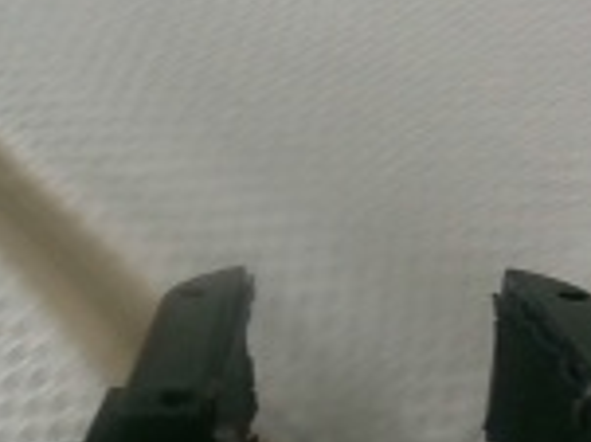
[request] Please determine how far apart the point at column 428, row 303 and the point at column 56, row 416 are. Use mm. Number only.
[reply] 62
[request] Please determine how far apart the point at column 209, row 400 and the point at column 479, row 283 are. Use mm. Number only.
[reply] 82
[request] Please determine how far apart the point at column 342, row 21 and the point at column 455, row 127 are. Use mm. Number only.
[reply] 35
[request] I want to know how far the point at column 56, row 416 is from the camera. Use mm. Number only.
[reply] 125
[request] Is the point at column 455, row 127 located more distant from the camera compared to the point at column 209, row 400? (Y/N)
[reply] Y.
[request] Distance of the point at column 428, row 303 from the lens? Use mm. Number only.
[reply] 142
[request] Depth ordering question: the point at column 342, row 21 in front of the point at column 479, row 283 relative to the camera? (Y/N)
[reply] N.
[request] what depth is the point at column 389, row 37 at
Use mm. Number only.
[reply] 183
